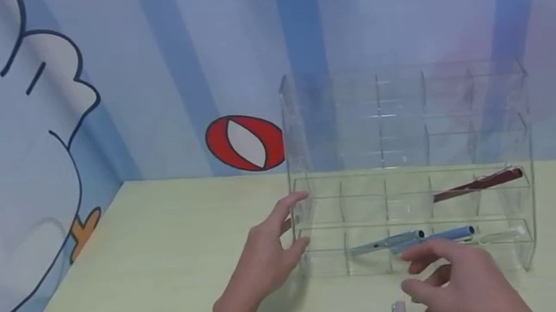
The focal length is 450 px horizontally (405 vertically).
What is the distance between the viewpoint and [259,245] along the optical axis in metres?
0.543

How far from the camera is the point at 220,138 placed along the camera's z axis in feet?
2.557

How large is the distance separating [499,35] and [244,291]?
0.488 meters

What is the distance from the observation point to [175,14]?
618 mm

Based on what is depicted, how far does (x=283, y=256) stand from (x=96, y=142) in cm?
42.4

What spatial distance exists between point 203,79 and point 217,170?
218 mm

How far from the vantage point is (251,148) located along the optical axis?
77.8 centimetres

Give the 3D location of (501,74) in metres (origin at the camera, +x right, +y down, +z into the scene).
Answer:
(0.314, -0.127, 0.587)

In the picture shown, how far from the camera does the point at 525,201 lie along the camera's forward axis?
55.5 centimetres

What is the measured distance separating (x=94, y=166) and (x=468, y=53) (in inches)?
24.49

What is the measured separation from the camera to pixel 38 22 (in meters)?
0.671

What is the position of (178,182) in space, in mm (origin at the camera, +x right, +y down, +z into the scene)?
(-178, 53, 860)

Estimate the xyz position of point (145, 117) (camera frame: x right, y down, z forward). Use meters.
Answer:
(-0.214, -0.072, 0.774)

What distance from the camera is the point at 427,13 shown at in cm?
55.7

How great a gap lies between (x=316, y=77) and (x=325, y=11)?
111 mm

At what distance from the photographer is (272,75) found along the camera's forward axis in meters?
0.665

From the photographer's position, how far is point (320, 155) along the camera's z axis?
75.3 centimetres
